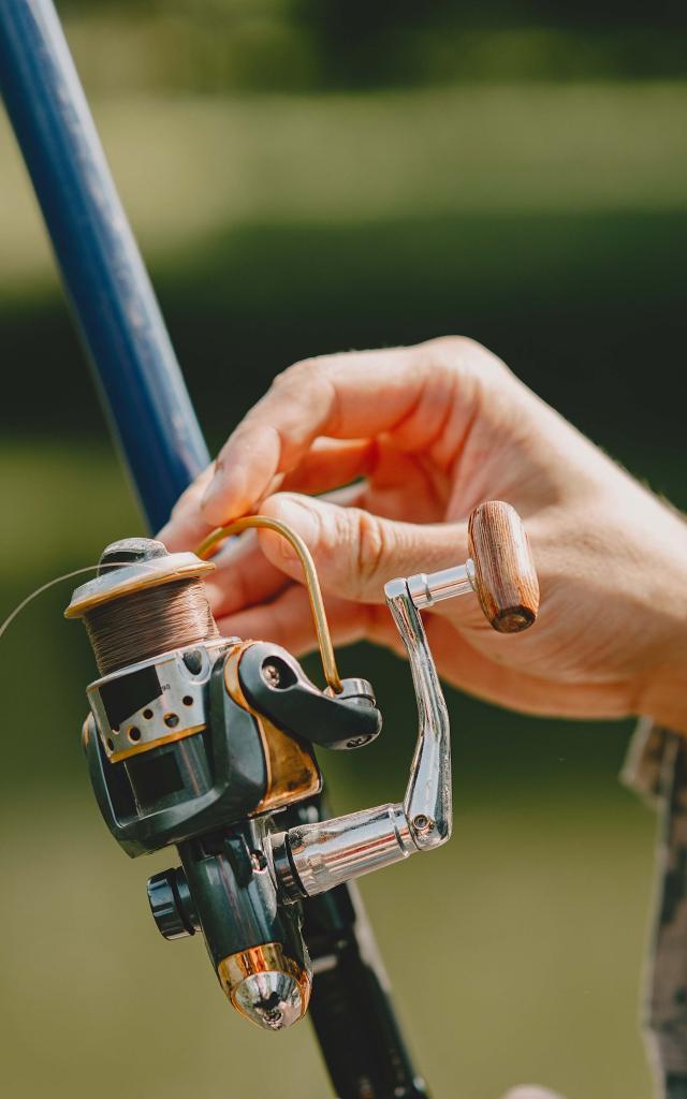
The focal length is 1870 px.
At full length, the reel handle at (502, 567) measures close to 34 mm.
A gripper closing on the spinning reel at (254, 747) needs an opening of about 109 mm.
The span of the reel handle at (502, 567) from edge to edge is 16 mm.
